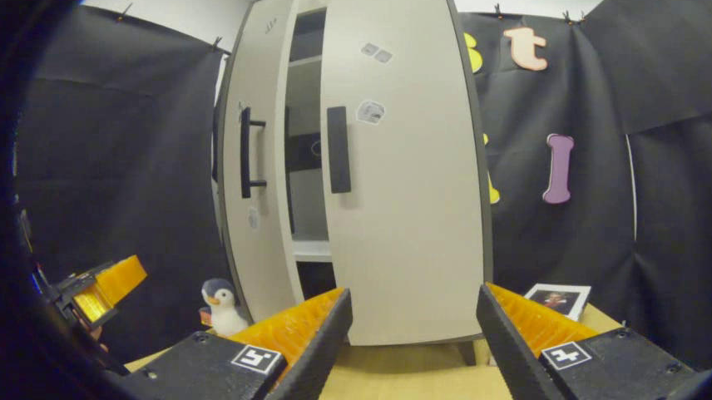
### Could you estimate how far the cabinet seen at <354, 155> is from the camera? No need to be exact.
Approximately 406 mm.

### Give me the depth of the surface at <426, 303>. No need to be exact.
Somewhere near 408 mm.

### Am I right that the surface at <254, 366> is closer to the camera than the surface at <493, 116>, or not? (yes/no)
yes

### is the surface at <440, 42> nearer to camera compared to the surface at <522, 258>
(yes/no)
yes

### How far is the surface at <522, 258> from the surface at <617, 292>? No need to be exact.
My estimate is 552 mm.

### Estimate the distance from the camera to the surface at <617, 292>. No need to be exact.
The surface at <617, 292> sits about 655 mm away.

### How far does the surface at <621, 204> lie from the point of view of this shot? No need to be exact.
Depth: 650 mm.

